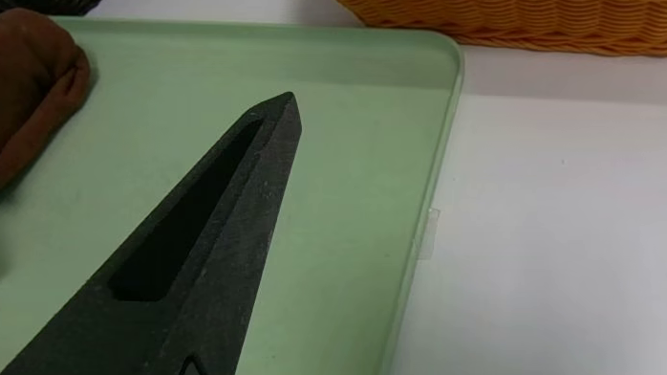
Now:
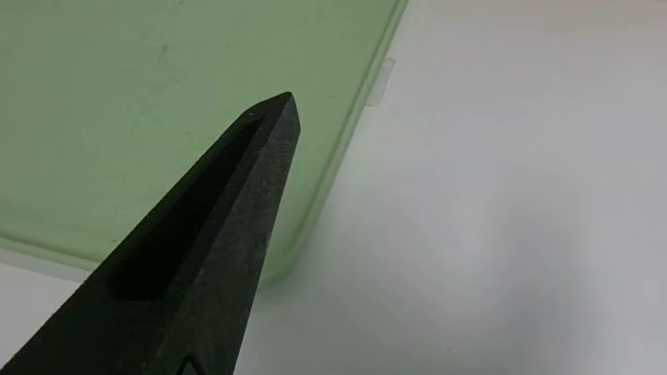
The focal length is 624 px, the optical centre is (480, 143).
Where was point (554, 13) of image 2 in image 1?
[583, 136]
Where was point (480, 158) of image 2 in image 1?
[528, 298]
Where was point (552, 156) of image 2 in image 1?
[597, 286]
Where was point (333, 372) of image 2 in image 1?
out of view
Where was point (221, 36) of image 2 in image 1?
[284, 208]
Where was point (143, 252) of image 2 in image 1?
on the gripper
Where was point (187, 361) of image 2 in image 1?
on the gripper
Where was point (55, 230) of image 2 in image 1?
out of view
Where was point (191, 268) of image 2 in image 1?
on the gripper
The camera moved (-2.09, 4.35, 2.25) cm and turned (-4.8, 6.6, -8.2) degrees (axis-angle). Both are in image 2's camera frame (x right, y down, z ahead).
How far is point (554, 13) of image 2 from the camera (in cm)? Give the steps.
Same point in image 1: (583, 136)
Lens distortion: small
Without the rotation = (583, 136) rotated by (4.8, -6.6, 8.2) degrees = (514, 94)
Disparity in y = 94 - 13 = 81 px
Pixels from centre = 94 - 143 = -49 px
Depth = (focal length * move down - pixels from centre * move ahead) / disparity = (624 * 4.35 - (-49) * 2.25) / 81 = (2714.4 - (-110.25)) / 81 = 2824.65 / 81 = 34.9 cm
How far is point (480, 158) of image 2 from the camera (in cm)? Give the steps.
Same point in image 1: (528, 298)
Lens distortion: small
Without the rotation = (528, 298) rotated by (4.8, -6.6, 8.2) degrees = (438, 244)
Disparity in y = 244 - 158 = 86 px
Pixels from centre = 244 - 143 = 101 px
Depth = (focal length * move down - pixels from centre * move ahead) / disparity = (624 * 4.35 - 101 * 2.25) / 86 = (2714.4 - 227.25) / 86 = 2487.15 / 86 = 28.9 cm
